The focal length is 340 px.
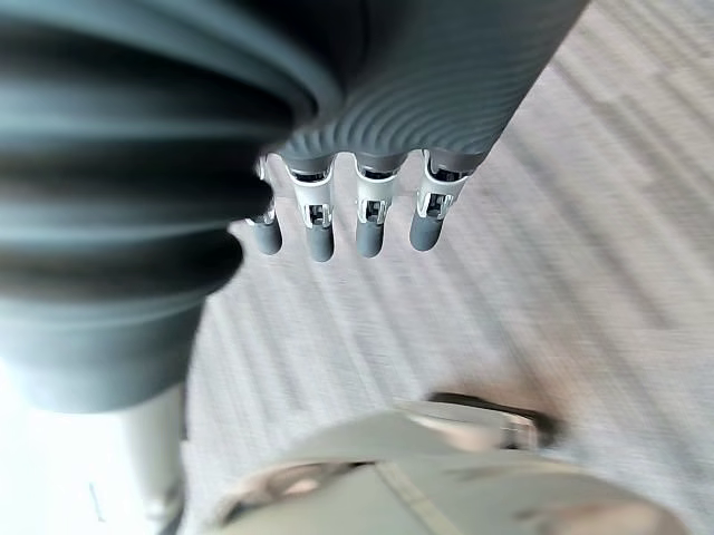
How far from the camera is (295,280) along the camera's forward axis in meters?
0.69

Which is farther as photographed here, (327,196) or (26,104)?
(327,196)

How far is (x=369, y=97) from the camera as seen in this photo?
69mm

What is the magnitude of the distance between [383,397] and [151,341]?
22.08 inches

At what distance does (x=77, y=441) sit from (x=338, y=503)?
0.13 meters

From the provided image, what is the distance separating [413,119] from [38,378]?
9.1 cm

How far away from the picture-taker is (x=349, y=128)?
7.8 centimetres

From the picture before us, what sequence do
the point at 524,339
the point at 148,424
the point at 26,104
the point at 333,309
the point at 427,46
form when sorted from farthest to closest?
the point at 333,309 > the point at 524,339 > the point at 148,424 > the point at 427,46 > the point at 26,104

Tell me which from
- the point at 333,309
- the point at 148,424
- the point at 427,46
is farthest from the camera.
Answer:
the point at 333,309

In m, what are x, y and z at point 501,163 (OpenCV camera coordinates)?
(0.254, -0.194, 0.561)

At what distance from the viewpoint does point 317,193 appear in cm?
14.6

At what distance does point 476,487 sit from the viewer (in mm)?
180

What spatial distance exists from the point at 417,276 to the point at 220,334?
461 mm

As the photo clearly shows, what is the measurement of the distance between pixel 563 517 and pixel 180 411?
18.2cm

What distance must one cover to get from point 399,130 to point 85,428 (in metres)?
0.11

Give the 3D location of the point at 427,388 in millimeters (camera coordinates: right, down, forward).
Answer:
(131, 178, 557)

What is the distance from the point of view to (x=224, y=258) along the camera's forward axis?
6.3 centimetres

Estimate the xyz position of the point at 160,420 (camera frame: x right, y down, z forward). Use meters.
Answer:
(-0.051, 0.038, 0.092)

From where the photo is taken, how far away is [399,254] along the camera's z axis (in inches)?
23.92

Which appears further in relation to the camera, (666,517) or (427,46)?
(666,517)

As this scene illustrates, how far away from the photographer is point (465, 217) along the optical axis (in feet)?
1.87

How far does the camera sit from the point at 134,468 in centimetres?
9.8

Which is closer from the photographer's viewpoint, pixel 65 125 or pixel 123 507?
pixel 65 125
